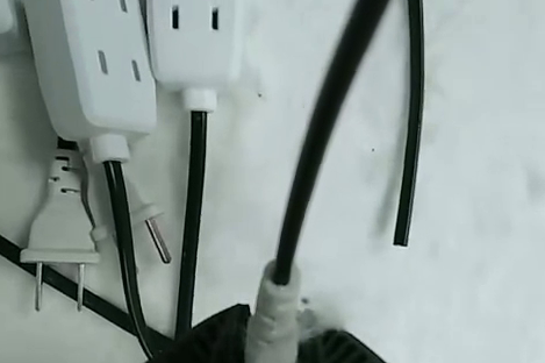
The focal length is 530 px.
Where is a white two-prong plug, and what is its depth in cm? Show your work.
Pixel: (59, 240)
Endpoints: (33, 223), (93, 243)
Apparent size = sqrt((93 - 33)^2 + (243 - 223)^2) = 63 px
Actual size ≈ 2.0 cm
Distance from the camera = focal length * actual size / apparent size = 530 * 2.0 / 63 = 16.8 cm
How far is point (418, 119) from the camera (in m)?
0.18
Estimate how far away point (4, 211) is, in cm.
17.9
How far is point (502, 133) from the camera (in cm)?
19.1
